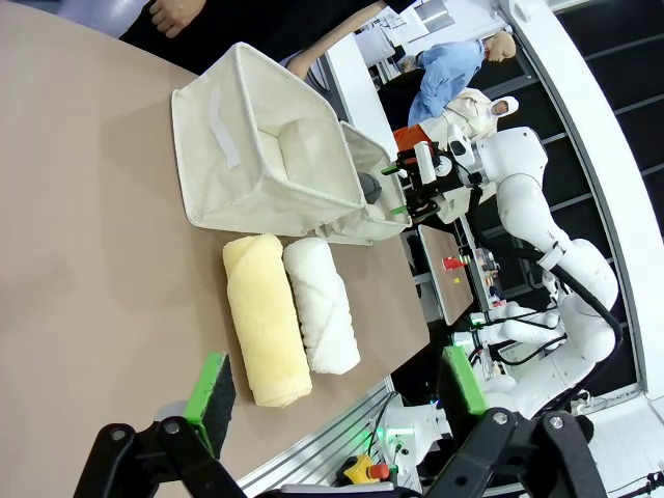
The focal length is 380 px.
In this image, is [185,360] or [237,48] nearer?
[185,360]

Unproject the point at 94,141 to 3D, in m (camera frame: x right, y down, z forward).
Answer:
(-0.265, -0.127, 0.351)

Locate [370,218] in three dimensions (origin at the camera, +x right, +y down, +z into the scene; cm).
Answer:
(7.4, -6.8, 69.9)

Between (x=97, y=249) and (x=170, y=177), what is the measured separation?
6.11 inches

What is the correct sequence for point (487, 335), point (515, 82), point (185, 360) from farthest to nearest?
1. point (515, 82)
2. point (487, 335)
3. point (185, 360)

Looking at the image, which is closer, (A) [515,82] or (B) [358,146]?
(B) [358,146]

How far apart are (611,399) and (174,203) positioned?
4869mm

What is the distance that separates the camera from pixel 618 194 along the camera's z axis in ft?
10.54

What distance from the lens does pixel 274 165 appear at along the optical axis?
26.24 inches

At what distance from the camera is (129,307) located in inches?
13.37

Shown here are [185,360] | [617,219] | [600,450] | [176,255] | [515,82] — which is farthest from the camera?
[515,82]

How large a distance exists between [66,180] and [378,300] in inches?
28.41

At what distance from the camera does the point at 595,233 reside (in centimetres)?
356.4

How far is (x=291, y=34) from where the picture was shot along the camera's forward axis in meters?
0.72

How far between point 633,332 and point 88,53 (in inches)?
192.57

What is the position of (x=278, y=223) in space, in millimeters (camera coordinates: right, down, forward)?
(-79, -47, 562)

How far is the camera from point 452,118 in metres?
2.88

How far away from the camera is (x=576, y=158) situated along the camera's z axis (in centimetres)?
356.3

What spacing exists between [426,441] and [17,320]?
1.02 metres

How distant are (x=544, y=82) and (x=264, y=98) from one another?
4.35 m

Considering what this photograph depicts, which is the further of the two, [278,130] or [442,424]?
[442,424]

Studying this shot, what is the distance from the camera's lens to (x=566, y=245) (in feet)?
2.00

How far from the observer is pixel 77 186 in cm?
32.0
